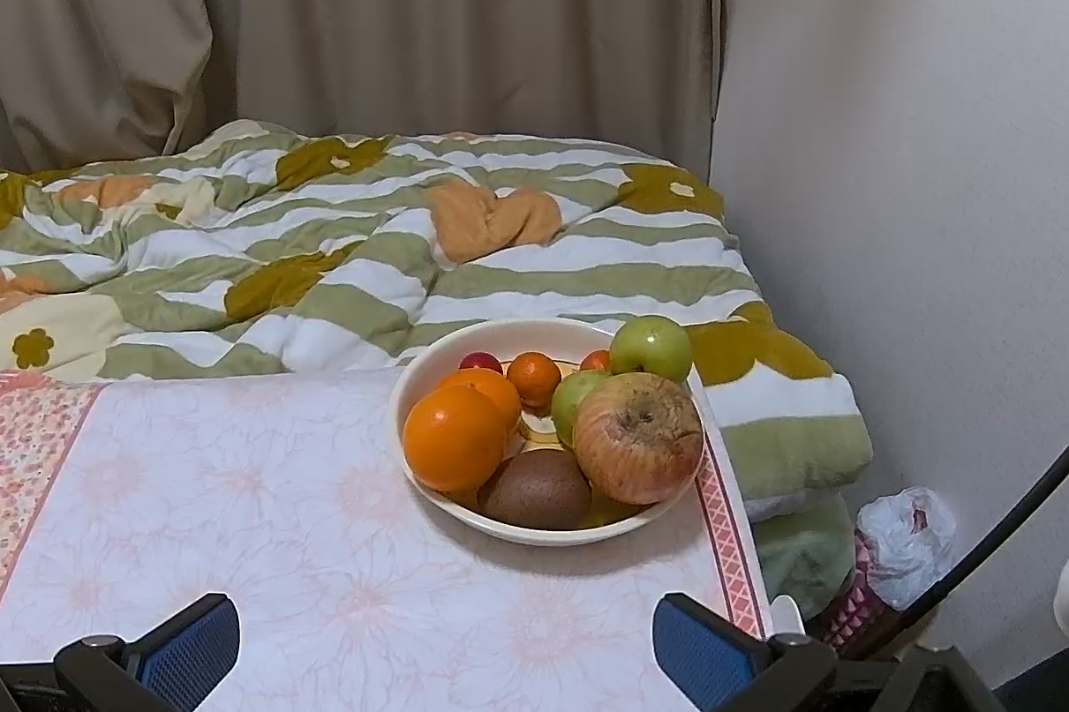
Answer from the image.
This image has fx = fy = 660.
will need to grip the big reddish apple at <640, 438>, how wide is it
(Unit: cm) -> 7.0 centimeters.
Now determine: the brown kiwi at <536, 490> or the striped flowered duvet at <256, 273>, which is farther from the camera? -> The striped flowered duvet.
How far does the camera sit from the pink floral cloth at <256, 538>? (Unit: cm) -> 39.0 centimeters.
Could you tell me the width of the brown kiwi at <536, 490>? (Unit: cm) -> 5.9 centimeters.
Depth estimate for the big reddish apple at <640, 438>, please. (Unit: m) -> 0.327 meters.
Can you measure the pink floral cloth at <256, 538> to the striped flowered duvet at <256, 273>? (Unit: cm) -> 61.3 centimeters.
